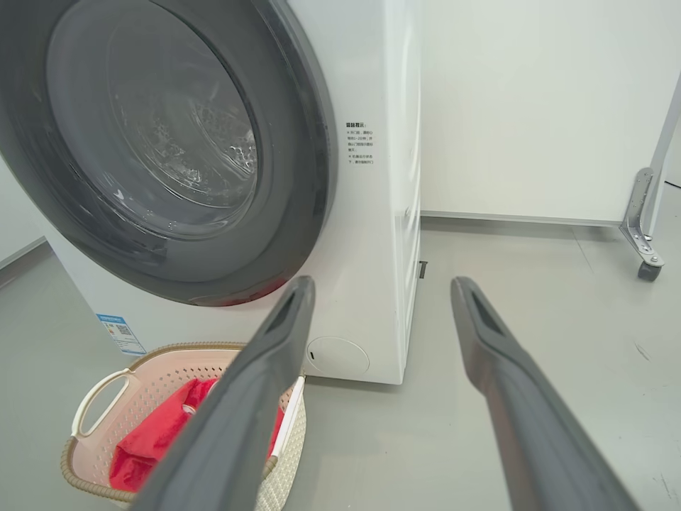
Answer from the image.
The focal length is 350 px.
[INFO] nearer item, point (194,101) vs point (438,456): Point (194,101).
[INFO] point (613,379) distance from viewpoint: 574 mm.
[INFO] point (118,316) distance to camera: 650 mm.
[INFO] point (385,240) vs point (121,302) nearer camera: Point (385,240).
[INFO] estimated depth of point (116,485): 458 mm.
